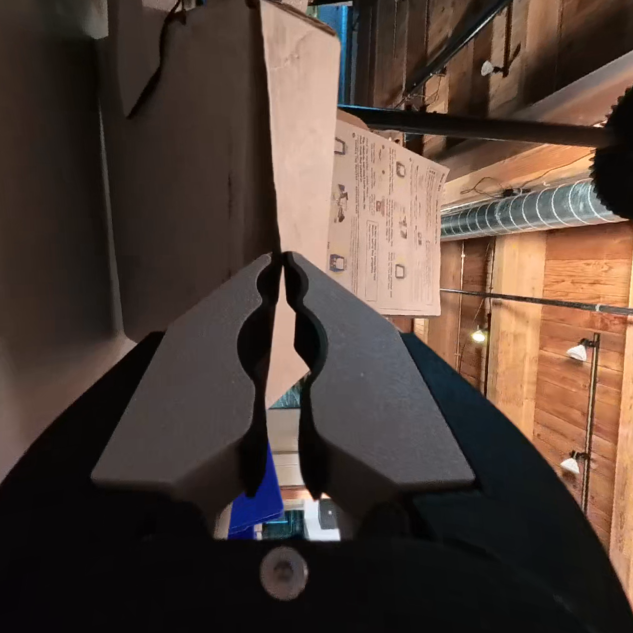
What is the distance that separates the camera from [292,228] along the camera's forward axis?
0.153 m

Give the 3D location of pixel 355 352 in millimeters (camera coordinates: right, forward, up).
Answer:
(8, 91, -8)

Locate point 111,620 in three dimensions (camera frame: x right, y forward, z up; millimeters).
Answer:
(-23, 46, -34)

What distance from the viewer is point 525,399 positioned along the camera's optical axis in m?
3.753

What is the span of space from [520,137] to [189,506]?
3.906ft

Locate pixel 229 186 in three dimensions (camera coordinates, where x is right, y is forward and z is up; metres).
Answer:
(-0.033, 0.144, 0.048)

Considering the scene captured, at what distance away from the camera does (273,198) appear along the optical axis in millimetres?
142

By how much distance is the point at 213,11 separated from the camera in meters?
0.131

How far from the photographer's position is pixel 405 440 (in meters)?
0.073

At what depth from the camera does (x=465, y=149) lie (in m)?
3.726

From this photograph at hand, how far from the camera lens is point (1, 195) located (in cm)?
10.5

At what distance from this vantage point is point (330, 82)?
6.15 inches

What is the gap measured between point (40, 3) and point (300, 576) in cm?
17.7

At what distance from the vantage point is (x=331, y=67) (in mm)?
155
